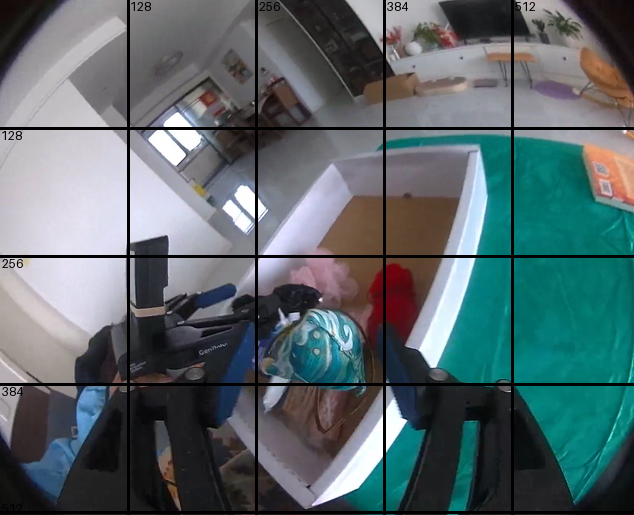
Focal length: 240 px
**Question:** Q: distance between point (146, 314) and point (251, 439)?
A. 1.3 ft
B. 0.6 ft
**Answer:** B

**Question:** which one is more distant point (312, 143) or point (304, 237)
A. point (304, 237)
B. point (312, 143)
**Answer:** B

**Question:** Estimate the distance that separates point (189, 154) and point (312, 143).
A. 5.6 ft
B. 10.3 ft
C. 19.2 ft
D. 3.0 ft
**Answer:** B

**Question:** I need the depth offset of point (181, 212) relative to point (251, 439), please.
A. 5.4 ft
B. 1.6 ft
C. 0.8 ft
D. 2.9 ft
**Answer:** A

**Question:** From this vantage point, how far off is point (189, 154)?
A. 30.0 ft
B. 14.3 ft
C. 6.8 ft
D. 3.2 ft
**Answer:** B

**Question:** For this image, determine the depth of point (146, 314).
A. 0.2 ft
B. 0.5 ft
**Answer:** B

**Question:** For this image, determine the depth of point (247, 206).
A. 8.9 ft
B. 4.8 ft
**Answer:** A

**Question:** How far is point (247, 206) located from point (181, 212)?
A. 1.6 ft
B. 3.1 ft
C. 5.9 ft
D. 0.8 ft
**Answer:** B

